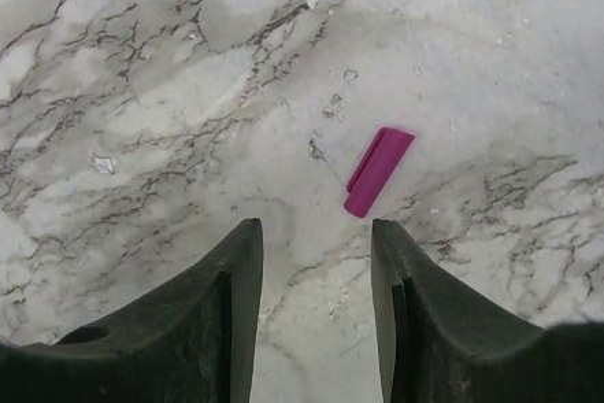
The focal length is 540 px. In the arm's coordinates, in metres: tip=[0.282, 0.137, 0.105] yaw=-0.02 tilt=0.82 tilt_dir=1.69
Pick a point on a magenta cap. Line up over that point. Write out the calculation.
Magenta cap: at (389, 144)
Where the gripper would land: (351, 194)
Error right in the image ≈ 0.017 m
Error up in the image ≈ 0.020 m
Image right, in the arm's axes = (cos(yaw), sin(yaw)) = (cos(-0.02), sin(-0.02)) = (1.000, -0.020)
Image up, in the arm's axes = (-sin(yaw), cos(yaw)) = (0.020, 1.000)
Move = error right · image right + error up · image up = 0.017 · (1.000, -0.020) + 0.020 · (0.020, 1.000) = (0.017, 0.020) m
Target = tip + move = (0.282, 0.137) + (0.017, 0.020) = (0.299, 0.157) m
Distance to move = √(0.017² + 0.020²) = 0.026 m
Lined up already (within 0.02 m)? 0.026 ≥ 0.02, so no
